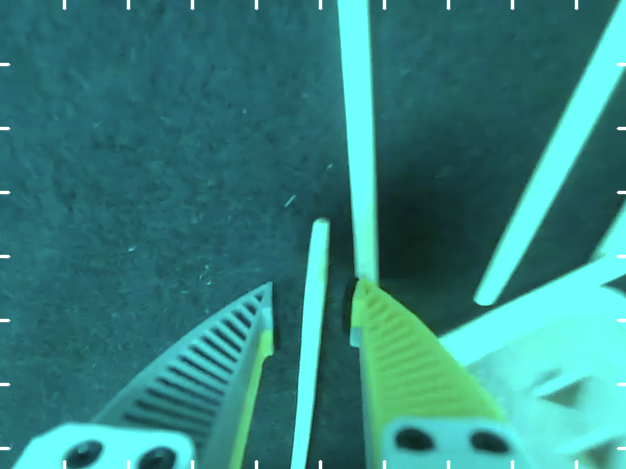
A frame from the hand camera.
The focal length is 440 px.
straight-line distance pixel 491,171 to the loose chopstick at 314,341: 77 mm.
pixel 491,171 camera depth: 116 mm.
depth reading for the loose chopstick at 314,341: 150 mm.
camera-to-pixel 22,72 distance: 108 mm.
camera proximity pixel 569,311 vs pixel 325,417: Pixel 569,311.
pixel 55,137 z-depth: 117 mm.
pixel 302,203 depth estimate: 123 mm.
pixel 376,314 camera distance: 111 mm.
